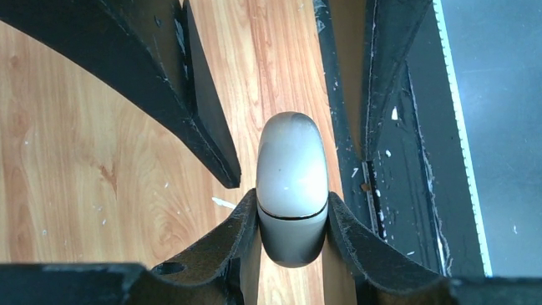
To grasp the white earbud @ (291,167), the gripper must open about 2.1 cm.
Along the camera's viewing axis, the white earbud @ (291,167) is 10.6 cm out.
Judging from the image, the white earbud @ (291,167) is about 5.1 cm long.
